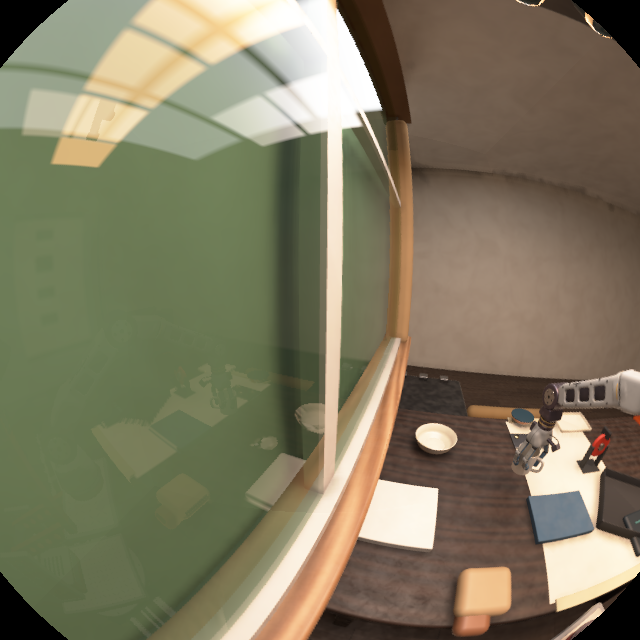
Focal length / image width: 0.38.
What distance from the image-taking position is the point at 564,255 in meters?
2.237

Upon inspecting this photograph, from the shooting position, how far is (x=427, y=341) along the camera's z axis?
11.160 ft

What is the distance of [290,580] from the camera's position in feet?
0.687

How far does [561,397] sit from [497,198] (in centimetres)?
345.5

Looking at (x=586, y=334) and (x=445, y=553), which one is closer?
(x=445, y=553)

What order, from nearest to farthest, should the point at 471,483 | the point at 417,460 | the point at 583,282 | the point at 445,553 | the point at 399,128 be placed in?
the point at 445,553, the point at 471,483, the point at 417,460, the point at 399,128, the point at 583,282

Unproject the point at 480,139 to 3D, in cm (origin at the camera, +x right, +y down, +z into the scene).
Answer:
(173.8, -195.5, 173.8)

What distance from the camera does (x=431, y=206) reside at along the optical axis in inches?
117.21

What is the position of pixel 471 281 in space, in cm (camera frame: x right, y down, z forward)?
(213.4, -54.2, 297.4)

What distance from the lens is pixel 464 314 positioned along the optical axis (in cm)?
310.4

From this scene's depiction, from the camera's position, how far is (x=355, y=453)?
51.1 cm

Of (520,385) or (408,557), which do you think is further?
(520,385)

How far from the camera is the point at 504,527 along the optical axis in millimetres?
395

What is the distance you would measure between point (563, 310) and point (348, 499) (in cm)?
415.2

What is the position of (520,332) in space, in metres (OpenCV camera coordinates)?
(2.961, 0.185, 2.775)

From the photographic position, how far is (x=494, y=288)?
9.344 feet

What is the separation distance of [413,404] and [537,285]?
306.8 centimetres

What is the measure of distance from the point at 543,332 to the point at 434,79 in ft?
11.652

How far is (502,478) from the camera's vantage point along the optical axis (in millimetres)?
591

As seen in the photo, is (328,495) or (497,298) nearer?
(328,495)

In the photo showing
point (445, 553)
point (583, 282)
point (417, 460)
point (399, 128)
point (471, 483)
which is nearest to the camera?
point (445, 553)

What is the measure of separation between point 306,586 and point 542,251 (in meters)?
4.143

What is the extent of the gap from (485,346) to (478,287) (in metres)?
0.882
